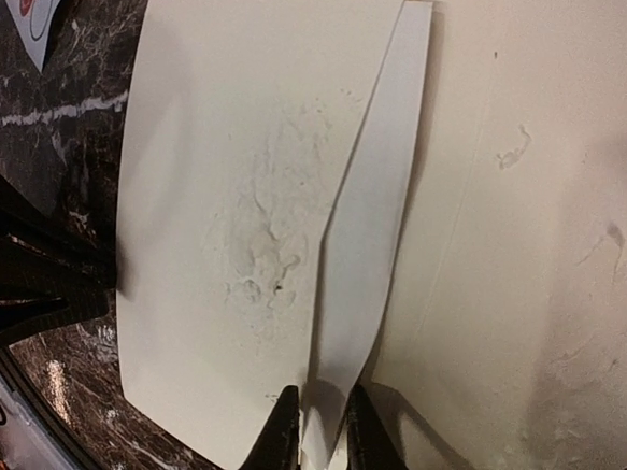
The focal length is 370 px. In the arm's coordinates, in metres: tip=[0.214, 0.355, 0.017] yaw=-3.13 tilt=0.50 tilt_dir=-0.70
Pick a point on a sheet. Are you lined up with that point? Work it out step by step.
Sheet: pixel (262, 47)
Where the gripper would land: (326, 393)
Gap right in the picture ~ -0.017 m
Gap up in the picture ~ 0.095 m
Picture right, in the arm's axes = (cos(yaw), sin(yaw)) = (cos(-3.13), sin(-3.13)) = (-1.000, -0.012)
Picture up, in the arm's axes = (-sin(yaw), cos(yaw)) = (0.012, -1.000)
Move = gap right * picture right + gap up * picture up = -0.017 * (-1.000, -0.012) + 0.095 * (0.012, -1.000) = (0.018, -0.095) m
New position = tip + move = (0.214, 0.355) + (0.018, -0.095) = (0.232, 0.260) m
Distance to move = sqrt(0.018**2 + (-0.095)**2) = 0.097 m
Lined up (within 0.02 m)? 0.097 >= 0.02, so no
